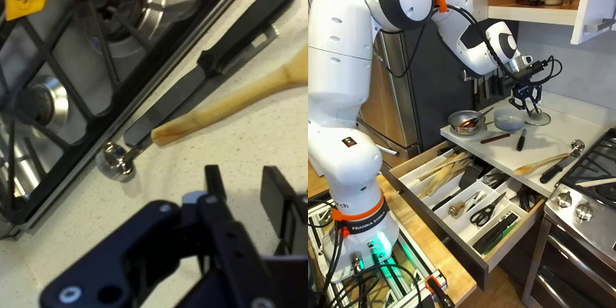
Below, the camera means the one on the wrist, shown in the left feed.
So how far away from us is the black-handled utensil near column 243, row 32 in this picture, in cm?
34.8
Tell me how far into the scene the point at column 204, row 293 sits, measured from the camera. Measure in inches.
3.2
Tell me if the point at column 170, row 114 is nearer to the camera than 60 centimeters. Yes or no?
yes
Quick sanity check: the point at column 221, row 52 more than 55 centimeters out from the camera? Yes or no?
no
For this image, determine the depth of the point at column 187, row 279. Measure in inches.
16.9
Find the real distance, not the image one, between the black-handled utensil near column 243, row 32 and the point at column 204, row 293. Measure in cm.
33.0
